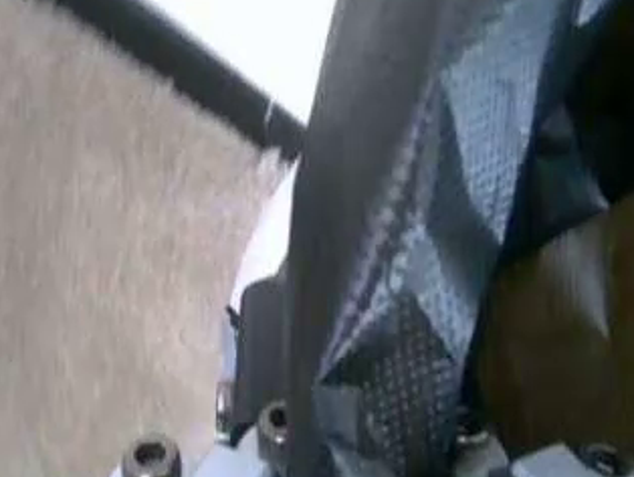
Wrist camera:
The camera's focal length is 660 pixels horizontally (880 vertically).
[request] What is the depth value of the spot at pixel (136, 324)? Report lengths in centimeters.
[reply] 52.5 centimeters
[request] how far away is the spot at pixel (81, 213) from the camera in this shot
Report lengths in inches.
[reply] 19.7 inches
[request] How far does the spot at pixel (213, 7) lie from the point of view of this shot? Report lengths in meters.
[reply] 0.523 meters
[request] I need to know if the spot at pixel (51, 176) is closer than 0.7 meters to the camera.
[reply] yes
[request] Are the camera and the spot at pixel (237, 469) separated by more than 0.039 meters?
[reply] yes
